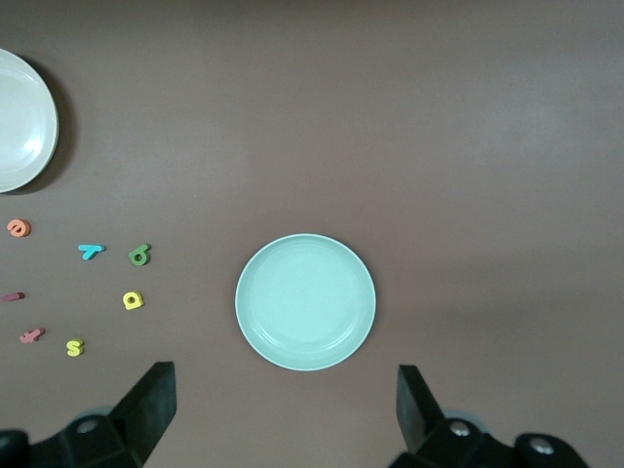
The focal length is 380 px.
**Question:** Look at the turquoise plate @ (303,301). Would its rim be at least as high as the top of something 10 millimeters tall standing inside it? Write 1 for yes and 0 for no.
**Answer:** 1

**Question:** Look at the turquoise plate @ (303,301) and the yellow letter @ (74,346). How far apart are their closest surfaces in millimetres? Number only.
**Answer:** 247

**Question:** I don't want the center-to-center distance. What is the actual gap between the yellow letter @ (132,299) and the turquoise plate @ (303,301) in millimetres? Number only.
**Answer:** 142

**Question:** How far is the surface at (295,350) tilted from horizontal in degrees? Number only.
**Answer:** 20

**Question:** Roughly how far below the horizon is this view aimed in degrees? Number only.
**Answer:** 84

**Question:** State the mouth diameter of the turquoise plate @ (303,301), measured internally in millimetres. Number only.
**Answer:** 186

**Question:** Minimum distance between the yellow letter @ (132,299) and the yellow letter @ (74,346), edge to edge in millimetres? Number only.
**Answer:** 89

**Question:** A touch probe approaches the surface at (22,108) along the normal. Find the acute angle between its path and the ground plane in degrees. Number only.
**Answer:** 89

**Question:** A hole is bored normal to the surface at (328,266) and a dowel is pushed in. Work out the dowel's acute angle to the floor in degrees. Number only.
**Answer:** 86

